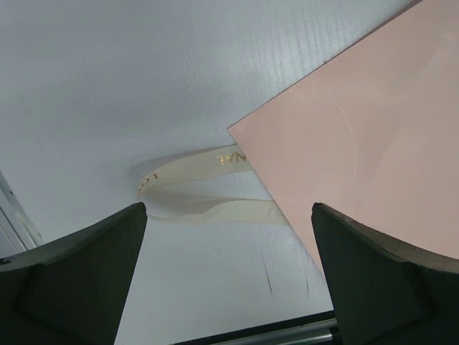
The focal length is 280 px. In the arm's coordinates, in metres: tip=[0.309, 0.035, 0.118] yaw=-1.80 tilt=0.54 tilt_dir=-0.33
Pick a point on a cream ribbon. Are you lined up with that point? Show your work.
Cream ribbon: pixel (194, 162)
Where the gripper would land: (223, 155)
Gap right in the picture ≈ -0.024 m
Gap up in the picture ≈ -0.006 m
Picture right, in the arm's axes = (cos(yaw), sin(yaw)) = (cos(-1.80), sin(-1.80)) = (-0.227, -0.974)
Picture up, in the arm's axes = (-sin(yaw), cos(yaw)) = (0.974, -0.227)
Move = gap right * picture right + gap up * picture up = -0.024 * (-0.227, -0.974) + (-0.006) * (0.974, -0.227) = (0.000, 0.025) m
Target = tip + move = (0.309, 0.035) + (0.000, 0.025) = (0.309, 0.060) m
Distance to move = sqrt(0.000^2 + 0.025^2) = 0.025 m
Lined up (within 0.02 m)? 0.025 >= 0.02, so no
